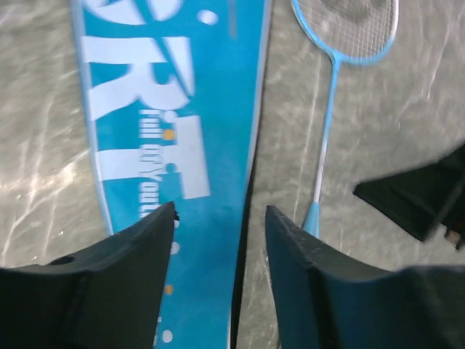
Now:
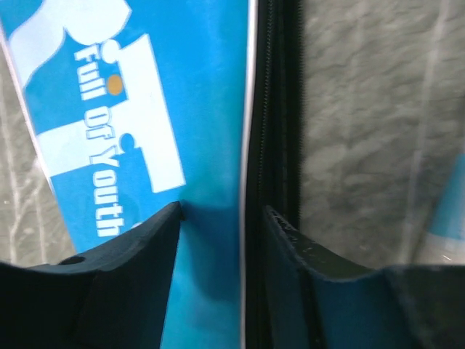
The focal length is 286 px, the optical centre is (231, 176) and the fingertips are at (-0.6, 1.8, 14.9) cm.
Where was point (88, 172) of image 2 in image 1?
[136, 181]
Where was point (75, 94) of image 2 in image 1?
[136, 132]
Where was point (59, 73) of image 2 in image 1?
[126, 117]
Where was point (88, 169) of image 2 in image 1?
[137, 179]
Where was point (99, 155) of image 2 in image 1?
[148, 172]
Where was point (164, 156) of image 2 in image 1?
[197, 181]
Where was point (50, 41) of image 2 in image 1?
[123, 98]
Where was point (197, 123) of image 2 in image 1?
[220, 168]
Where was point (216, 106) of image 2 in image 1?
[236, 161]
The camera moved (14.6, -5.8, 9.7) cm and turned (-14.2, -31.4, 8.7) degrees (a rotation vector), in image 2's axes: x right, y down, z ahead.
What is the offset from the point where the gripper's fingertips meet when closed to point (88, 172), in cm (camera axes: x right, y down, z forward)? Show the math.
In image 1: (136, 181)
Lens distortion: small
Corrected for the turn = (136, 181) rotated by (14.2, 31.4, -8.7) degrees = (293, 110)
Disparity in x = 293 - 88 = 205 px
Pixels from centre = 293 - 231 = 62 px
Depth = (focal length * move right - pixels from centre * move ahead) / disparity = (286 * 14.6 - 62 * 9.7) / 205 = (4175.6 - 601.4) / 205 = 3574.2 / 205 = 17.4 cm
Right of the camera ~ -8.8 cm
Down from the camera ~ -0.2 cm
Offset = (right, down, depth) - fingertips = (-8.8, -0.2, 17.4) - (-0.6, 1.8, 14.9) = (-8.2, -2.0, 2.5) cm
If I closed now, would that point be between the fingertips? no
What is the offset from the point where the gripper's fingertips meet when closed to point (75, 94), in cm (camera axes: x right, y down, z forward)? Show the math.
In image 1: (136, 132)
Lens distortion: small
Corrected for the turn = (136, 132) rotated by (14.2, 31.4, -8.7) degrees = (285, 60)
Disparity in x = 285 - 75 = 210 px
Pixels from centre = 285 - 231 = 54 px
Depth = (focal length * move right - pixels from centre * move ahead) / disparity = (286 * 14.6 - 54 * 9.7) / 210 = (4175.6 - 523.8) / 210 = 3651.8 / 210 = 17.4 cm
Right of the camera ~ -9.6 cm
Down from the camera ~ -5.1 cm
Offset = (right, down, depth) - fingertips = (-9.6, -5.1, 17.4) - (-0.6, 1.8, 14.9) = (-9.0, -6.9, 2.5) cm
If I closed now, would that point be between the fingertips? no
